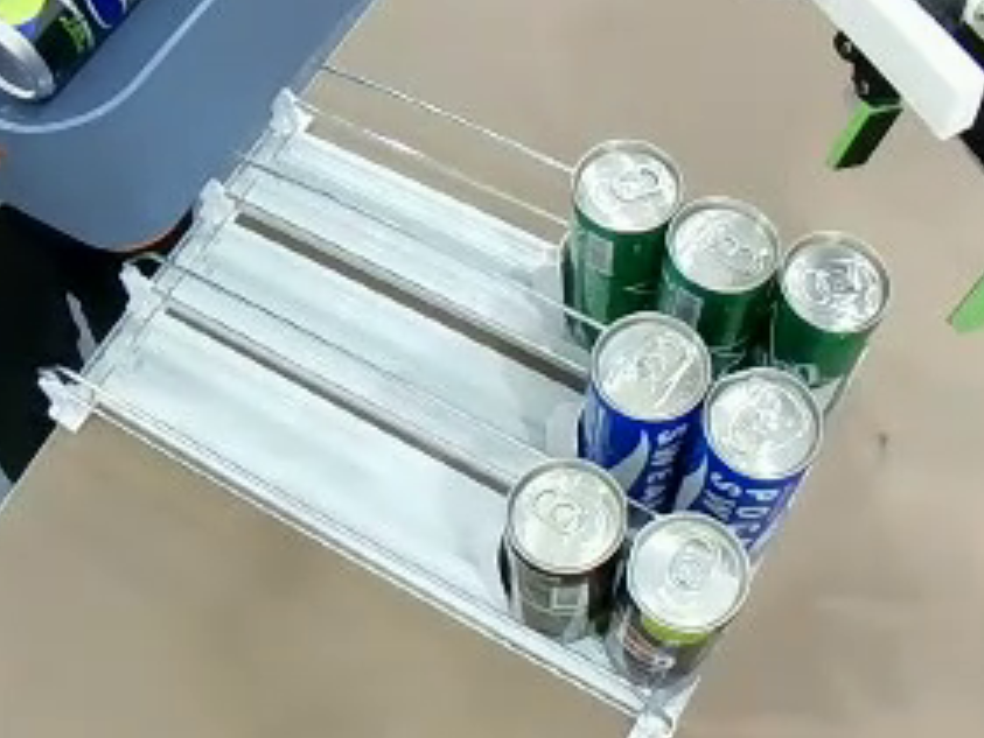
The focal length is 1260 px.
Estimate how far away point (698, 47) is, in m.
0.762
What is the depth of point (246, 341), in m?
0.703
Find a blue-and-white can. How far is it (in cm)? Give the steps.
Location: (758, 445)
Opposite edges: (701, 424), (799, 478)
Apparent span = √((799 - 701)² + (478 - 424)²) = 112 px
Actual span ≈ 4.7 cm
Depth = focal length × actual span / apparent span = 1260 × 4.7 / 112 = 52.9 cm
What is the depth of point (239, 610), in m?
0.647
